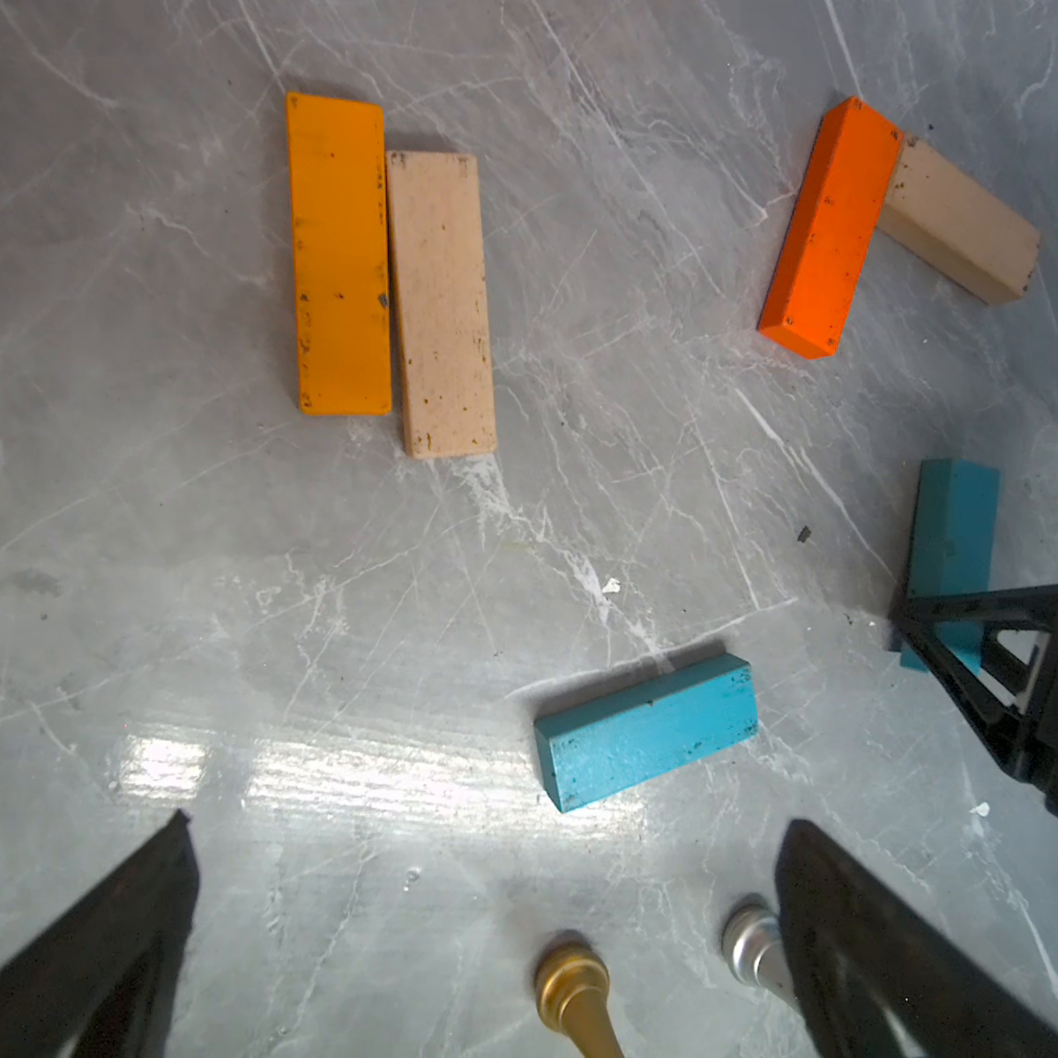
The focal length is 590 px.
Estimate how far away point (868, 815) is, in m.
0.283
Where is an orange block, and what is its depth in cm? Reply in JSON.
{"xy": [854, 156], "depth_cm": 23.1}
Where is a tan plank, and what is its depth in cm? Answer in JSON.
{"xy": [449, 424], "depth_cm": 19.4}
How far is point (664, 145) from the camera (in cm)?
22.3
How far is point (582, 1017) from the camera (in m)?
0.219
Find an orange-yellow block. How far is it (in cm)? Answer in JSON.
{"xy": [337, 145], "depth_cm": 17.7}
